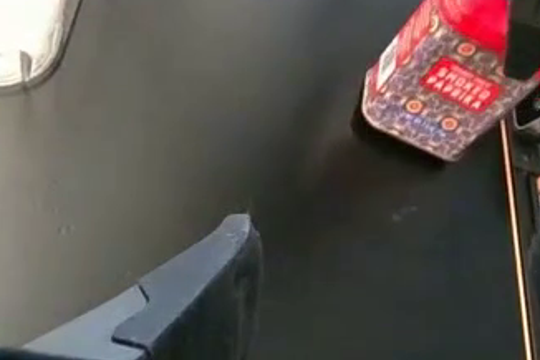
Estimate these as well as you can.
My fingers vs the tin at pixel (441, 65): how far apart, left to right? (Unit: centimeters) Reply in plain English.
=> The lateral offset of the tin at pixel (441, 65) from the gripper fingertips is 3.5 cm right.
How much does the wrist need to advance for the fingertips to be even with the tin at pixel (441, 65)? (Unit: centimeters) Reply in plain English.
=> For the fingertips to be even with the tin at pixel (441, 65), the arm must advance 15.4 cm.
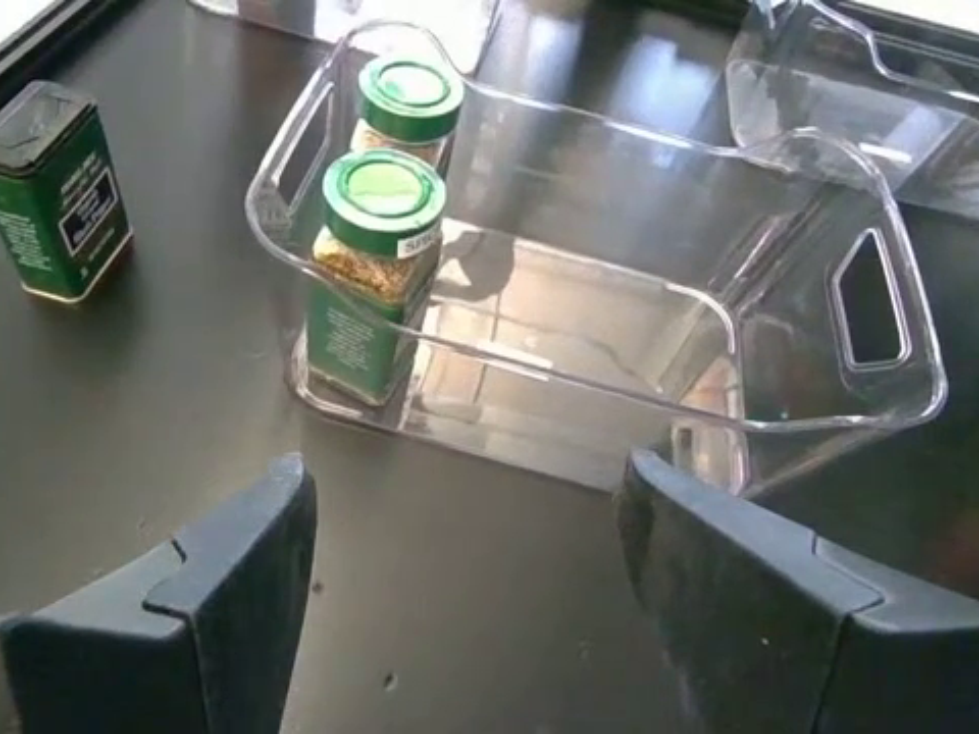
My fingers vs the dark green tin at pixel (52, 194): how far apart, left to right? (Unit: centimeters) Reply in plain English.
=> The lateral offset of the dark green tin from the gripper fingertips is 16.0 cm left.
How much does the wrist need to advance for the fingertips to be even with the dark green tin? (Unit: centimeters) Reply in plain English.
=> For the fingertips to be even with the dark green tin, the arm must advance 19.0 cm.
